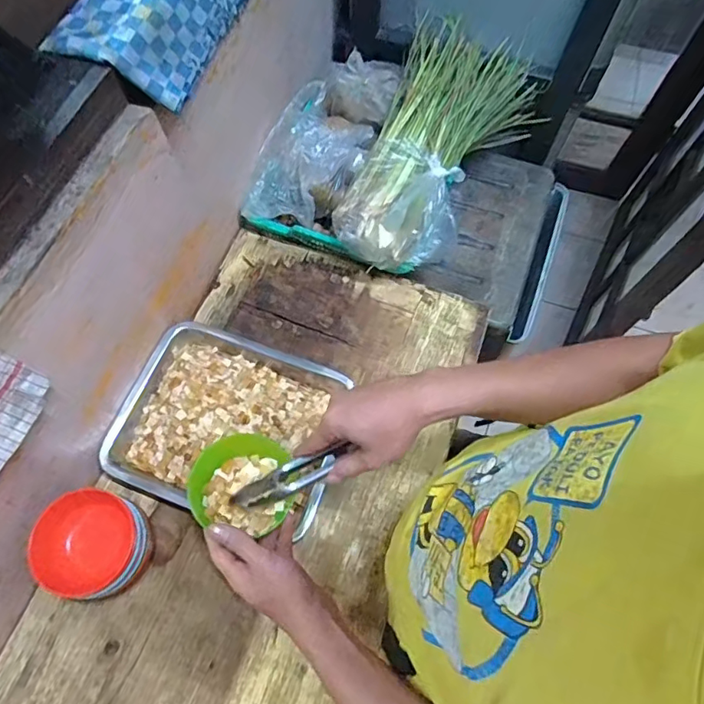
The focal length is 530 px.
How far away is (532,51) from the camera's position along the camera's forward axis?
1122mm

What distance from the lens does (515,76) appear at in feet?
3.026

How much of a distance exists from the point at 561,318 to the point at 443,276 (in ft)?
3.213

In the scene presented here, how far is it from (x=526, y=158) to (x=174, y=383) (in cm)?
80.4

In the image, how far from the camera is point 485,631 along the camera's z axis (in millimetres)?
324

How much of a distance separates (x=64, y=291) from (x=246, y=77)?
42.7cm

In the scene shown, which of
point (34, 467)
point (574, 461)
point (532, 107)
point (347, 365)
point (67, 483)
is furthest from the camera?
point (532, 107)

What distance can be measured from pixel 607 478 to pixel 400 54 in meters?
0.951

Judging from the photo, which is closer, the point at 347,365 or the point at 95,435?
the point at 95,435

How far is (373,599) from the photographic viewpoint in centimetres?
68.3

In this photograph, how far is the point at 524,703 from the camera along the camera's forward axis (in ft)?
0.900

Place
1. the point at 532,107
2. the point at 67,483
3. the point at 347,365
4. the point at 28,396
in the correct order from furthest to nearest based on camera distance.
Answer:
the point at 532,107, the point at 347,365, the point at 67,483, the point at 28,396

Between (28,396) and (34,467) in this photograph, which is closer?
(28,396)

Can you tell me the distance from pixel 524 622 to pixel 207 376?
1.796 feet

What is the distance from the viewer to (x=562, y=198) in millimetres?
1092

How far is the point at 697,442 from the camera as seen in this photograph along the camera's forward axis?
0.256 meters

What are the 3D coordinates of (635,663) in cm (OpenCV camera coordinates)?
(11.4, 12.6, 22.2)

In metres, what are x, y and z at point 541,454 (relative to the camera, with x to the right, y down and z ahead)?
(0.128, 0.069, 0.364)

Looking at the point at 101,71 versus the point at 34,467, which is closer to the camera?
the point at 101,71

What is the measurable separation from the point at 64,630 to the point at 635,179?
79.21 inches

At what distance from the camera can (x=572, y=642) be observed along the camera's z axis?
0.833 feet

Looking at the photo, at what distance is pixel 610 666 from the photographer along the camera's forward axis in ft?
0.757

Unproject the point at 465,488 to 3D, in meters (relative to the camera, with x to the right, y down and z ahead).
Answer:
(0.088, 0.107, 0.421)
